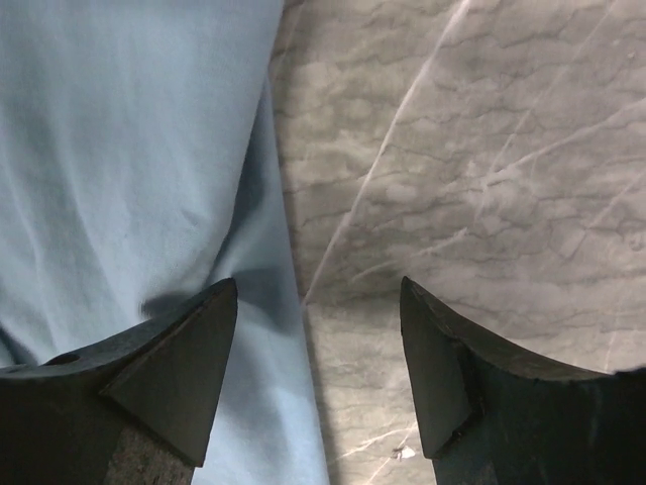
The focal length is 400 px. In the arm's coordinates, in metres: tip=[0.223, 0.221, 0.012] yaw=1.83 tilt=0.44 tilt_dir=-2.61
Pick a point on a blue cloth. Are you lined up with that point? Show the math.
Blue cloth: pixel (142, 196)
Spot straight below the gripper: (318, 283)
Gap right in the picture ~ -0.054 m
Gap up in the picture ~ 0.039 m
Picture right, in the arm's axes = (cos(yaw), sin(yaw)) = (cos(1.83), sin(1.83)) = (-0.256, 0.967)
Picture up, in the arm's axes = (-sin(yaw), cos(yaw)) = (-0.967, -0.256)
Move = gap right * picture right + gap up * picture up = -0.054 * (-0.256, 0.967) + 0.039 * (-0.967, -0.256) = (-0.024, -0.062) m
Target = tip + move = (0.223, 0.221) + (-0.024, -0.062) = (0.199, 0.159) m
Distance to move = sqrt((-0.024)**2 + (-0.062)**2) = 0.066 m
Lined up (within 0.02 m)? 0.066 >= 0.02, so no
